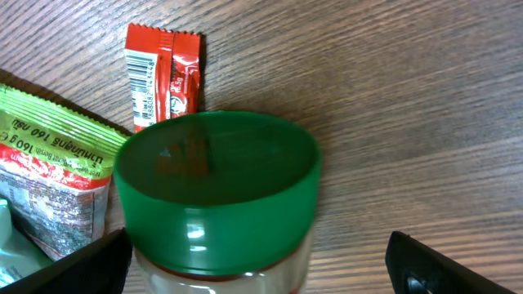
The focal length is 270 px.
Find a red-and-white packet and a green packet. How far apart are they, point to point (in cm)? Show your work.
Red-and-white packet: at (162, 50), depth ≈ 11.0 cm
Green packet: at (46, 131), depth ≈ 13.5 cm
Offset in the image plane ≈ 7.6 cm
Depth offset = 13.5 − 11.0 = 2.5 cm
Straight-line distance = √(offset in the image plane² + depth offset²) = √(7.6² + 2.5²) = 8.0 cm
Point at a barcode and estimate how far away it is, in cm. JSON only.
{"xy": [140, 60], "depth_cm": 11.3}
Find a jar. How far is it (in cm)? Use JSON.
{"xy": [216, 170], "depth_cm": 8.0}
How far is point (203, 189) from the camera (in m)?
0.073
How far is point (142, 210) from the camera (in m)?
0.073
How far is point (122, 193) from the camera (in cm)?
7.8
